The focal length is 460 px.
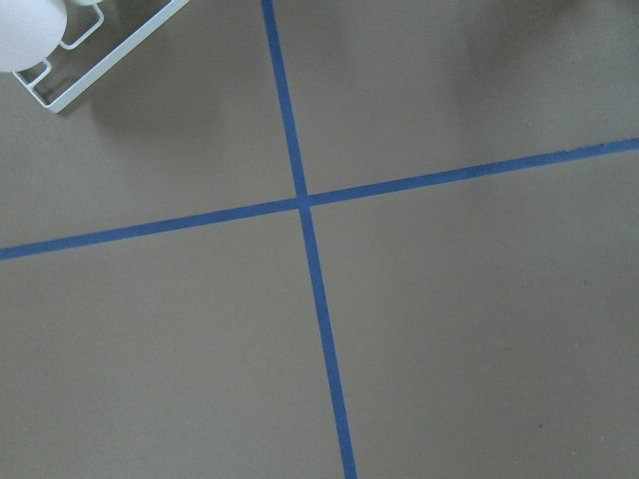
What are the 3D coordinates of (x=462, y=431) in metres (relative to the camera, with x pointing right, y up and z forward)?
(0.118, -0.156, 0.382)

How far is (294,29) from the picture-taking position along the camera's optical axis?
41.4 centimetres

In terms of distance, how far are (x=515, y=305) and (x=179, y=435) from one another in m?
0.301

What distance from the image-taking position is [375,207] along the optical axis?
399 millimetres

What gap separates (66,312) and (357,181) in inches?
10.80

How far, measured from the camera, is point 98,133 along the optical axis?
41.0 cm

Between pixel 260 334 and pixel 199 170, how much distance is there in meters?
0.152

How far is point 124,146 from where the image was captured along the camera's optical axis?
1.339 ft

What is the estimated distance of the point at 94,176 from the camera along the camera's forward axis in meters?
0.407

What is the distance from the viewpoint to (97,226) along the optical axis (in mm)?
403

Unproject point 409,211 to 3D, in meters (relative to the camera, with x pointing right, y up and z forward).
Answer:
(0.077, 0.027, 0.399)

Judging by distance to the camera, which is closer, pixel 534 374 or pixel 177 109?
pixel 534 374

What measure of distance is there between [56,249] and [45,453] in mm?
171

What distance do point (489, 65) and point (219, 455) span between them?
407mm

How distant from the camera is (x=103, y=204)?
1.327 ft

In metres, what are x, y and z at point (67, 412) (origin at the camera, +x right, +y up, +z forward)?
(-0.213, -0.144, 0.390)

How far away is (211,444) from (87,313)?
0.153 meters

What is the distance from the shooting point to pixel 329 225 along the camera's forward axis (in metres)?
0.399

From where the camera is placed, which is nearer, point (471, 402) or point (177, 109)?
point (471, 402)

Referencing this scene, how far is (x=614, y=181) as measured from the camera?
397 mm
